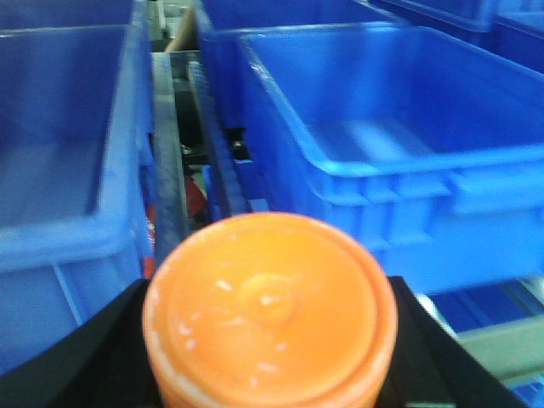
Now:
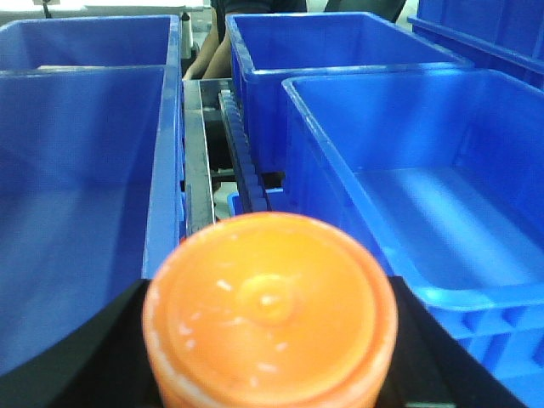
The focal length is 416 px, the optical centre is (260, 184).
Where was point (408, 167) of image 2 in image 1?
[355, 118]
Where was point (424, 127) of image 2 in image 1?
[368, 81]
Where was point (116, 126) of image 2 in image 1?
[86, 82]
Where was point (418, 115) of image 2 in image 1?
[362, 69]
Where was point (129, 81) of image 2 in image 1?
[96, 39]
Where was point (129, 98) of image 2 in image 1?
[97, 55]
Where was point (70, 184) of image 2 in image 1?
[46, 139]
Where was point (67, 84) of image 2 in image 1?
[38, 43]
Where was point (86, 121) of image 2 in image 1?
[57, 78]
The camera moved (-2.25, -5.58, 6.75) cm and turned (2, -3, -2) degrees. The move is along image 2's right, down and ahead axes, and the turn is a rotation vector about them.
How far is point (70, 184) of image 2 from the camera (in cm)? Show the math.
Same point in image 1: (46, 139)
Lens distortion: small
Without the rotation = (46, 139) rotated by (-2, 3, 2) degrees = (75, 148)
Parallax in y = 148 - 184 = -36 px
Pixels from centre = 148 - 184 = -36 px
Depth = (focal length × move down - pixels from centre × move ahead) / parallax = (416 × (-5.58) - (-36) × 6.75) / (-36) = (-2321.28 - (-243)) / (-36) = -2078.28 / (-36) = 57.7 cm
